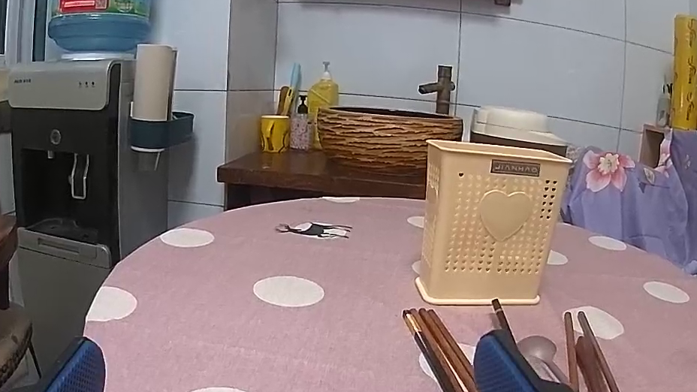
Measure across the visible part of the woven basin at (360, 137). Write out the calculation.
Physical span ≈ 13.9 cm
Edges: (385, 169), (391, 110)
Apparent span = √((391 − 385)² + (169 − 110)²) = 59 px
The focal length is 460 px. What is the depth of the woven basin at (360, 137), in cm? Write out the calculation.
Depth = focal length × physical span ÷ apparent span = 460 × 13.9 ÷ 59 = 108.4 cm
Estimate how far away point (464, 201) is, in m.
0.410
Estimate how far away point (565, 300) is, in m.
0.441
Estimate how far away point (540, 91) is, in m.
1.303
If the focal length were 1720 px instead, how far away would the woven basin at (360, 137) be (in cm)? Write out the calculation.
Depth = focal length × physical span ÷ apparent span = 1720 × 13.9 ÷ 59 = 405.2 cm
